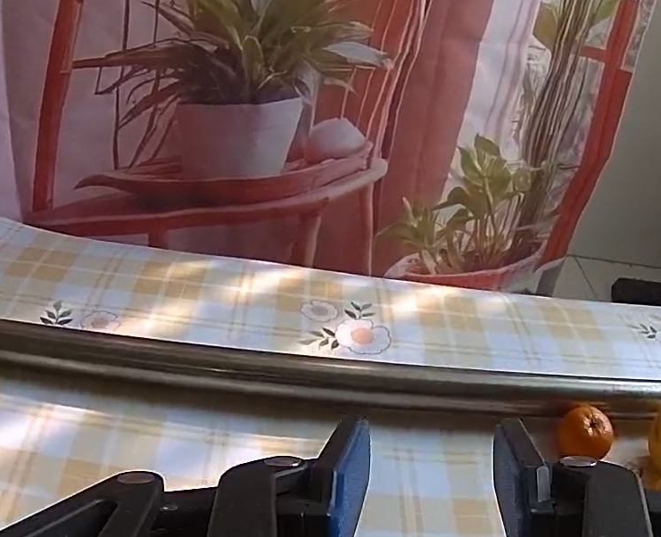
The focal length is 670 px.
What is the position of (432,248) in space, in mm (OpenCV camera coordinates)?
(144, -29, 943)

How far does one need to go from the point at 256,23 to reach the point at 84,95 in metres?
0.172

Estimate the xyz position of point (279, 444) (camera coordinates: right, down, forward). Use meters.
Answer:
(-0.030, 0.097, 0.363)

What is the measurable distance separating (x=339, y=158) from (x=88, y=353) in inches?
17.33

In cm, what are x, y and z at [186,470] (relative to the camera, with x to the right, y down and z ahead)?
(-7.8, 10.5, 33.6)

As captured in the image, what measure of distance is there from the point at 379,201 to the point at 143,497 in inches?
29.63

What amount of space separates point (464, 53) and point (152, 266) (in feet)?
1.570

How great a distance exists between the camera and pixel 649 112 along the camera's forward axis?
4.490ft

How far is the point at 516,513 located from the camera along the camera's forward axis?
101 mm

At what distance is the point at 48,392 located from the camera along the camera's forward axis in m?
0.365

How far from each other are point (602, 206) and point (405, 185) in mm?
853

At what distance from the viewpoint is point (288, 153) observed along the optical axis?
0.694 metres

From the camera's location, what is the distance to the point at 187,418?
0.368m

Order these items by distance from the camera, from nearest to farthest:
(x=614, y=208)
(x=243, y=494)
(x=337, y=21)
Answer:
(x=243, y=494) < (x=337, y=21) < (x=614, y=208)

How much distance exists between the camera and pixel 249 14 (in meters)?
0.584

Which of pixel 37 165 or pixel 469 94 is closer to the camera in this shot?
pixel 37 165

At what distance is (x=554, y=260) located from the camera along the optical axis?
114.4 centimetres

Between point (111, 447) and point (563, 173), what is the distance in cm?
86.4

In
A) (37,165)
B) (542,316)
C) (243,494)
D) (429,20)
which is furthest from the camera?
(429,20)

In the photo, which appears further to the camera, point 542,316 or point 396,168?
point 396,168

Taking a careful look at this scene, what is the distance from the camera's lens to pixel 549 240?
42.78 inches

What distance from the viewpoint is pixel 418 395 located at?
0.385m

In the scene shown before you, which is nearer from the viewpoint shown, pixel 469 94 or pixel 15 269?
pixel 15 269
